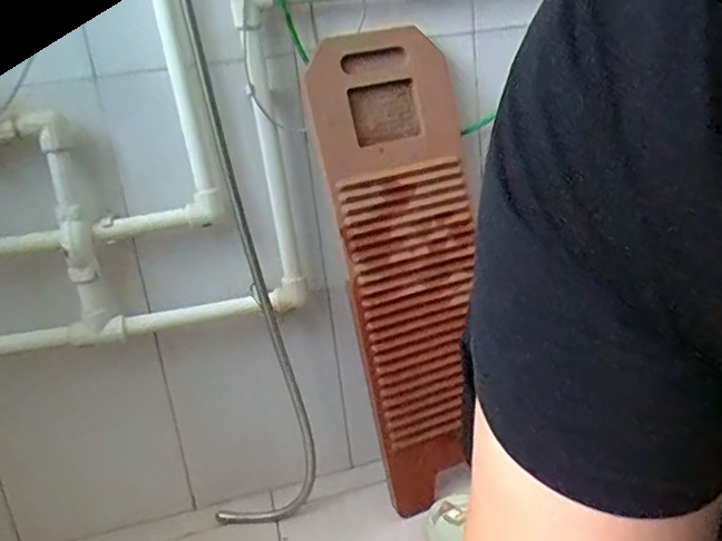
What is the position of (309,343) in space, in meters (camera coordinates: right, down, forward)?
(-0.075, 0.106, 0.929)

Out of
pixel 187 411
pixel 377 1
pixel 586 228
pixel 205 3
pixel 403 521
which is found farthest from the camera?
pixel 187 411

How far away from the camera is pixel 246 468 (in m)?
1.126

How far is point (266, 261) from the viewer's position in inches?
33.39

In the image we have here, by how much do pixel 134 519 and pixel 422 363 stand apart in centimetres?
54.5

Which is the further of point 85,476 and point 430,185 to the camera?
point 85,476

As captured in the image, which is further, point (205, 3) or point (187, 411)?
point (187, 411)

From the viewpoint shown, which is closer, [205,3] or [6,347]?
[205,3]

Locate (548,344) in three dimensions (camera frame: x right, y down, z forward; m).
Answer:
(0.079, 0.031, 0.271)

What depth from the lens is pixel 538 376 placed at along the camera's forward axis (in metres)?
0.270

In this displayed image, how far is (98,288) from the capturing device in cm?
83.4

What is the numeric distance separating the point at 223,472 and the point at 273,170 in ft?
1.851

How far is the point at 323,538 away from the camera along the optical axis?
35.13 inches

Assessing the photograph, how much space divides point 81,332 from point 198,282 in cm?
16.2

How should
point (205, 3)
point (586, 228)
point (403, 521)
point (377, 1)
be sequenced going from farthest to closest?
point (403, 521), point (377, 1), point (205, 3), point (586, 228)

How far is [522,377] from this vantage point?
269 millimetres

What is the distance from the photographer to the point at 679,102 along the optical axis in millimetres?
260

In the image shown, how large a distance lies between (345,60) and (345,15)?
0.056 meters

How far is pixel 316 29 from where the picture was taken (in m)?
0.809

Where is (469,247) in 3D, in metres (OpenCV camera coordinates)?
(0.149, -0.031, 0.884)

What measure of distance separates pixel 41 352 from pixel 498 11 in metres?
0.767

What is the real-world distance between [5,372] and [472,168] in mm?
674

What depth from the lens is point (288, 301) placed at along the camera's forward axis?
87.6 centimetres
